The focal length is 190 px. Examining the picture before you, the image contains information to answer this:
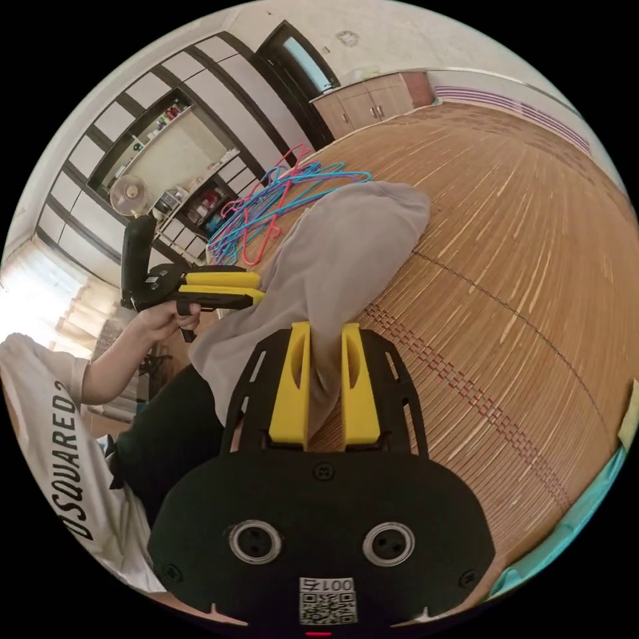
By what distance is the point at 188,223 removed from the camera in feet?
6.67

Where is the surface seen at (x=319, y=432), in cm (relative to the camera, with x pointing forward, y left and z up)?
(16.3, 0.2, -10.2)

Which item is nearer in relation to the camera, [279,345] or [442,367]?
[279,345]

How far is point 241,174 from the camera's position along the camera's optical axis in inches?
78.10

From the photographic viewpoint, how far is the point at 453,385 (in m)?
0.13

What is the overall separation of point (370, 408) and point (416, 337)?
12.4cm

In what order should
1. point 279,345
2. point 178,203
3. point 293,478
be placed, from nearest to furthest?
point 293,478 → point 279,345 → point 178,203

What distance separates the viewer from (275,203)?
0.48 meters

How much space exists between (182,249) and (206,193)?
3.253 feet

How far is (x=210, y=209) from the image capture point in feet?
7.25

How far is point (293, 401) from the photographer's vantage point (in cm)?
7.1

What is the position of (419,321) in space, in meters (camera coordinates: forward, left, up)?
(0.172, -0.096, 0.005)

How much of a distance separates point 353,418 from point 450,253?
22.0 centimetres

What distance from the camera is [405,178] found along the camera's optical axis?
28.4cm

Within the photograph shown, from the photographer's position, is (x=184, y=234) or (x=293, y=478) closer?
(x=293, y=478)

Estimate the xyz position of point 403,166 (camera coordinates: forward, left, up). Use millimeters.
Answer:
(310, -184, 361)

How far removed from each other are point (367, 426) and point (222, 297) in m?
0.20

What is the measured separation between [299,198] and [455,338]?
18.66 inches

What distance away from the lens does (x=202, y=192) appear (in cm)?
201.6

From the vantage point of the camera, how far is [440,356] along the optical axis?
0.487 feet

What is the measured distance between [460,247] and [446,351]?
134 millimetres

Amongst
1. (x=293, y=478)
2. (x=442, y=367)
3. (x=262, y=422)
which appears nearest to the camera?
(x=293, y=478)
